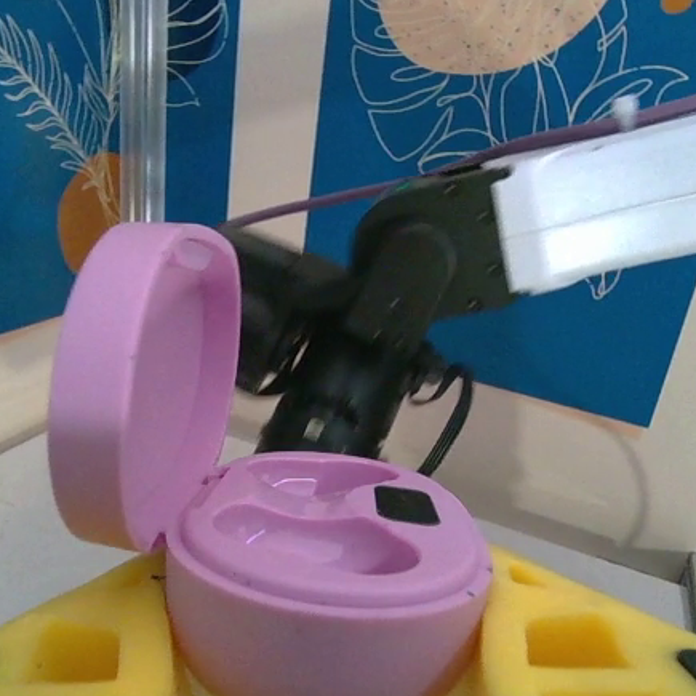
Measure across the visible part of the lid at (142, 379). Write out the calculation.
Physical size ≈ 4.0 cm
Endpoints: (119, 546), (165, 224)
Size in pixels = √((165 − 119)² + (546 − 224)²) = 325 px
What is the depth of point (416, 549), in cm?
7.5
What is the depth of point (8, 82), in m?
0.626
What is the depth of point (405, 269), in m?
0.254
